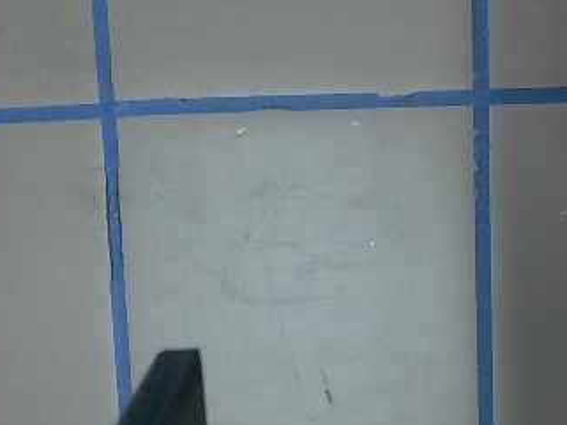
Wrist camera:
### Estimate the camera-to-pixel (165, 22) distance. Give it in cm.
53.0 cm

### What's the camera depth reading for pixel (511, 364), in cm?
51.9 cm

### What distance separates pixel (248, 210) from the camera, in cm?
53.8 cm

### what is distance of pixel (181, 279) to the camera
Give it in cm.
55.5 cm

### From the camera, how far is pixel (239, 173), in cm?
53.5 cm

